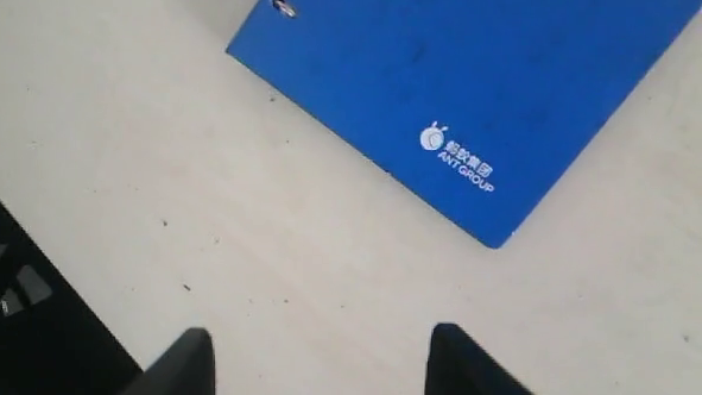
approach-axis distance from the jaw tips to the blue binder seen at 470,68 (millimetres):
144
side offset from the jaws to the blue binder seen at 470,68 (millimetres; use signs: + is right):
64
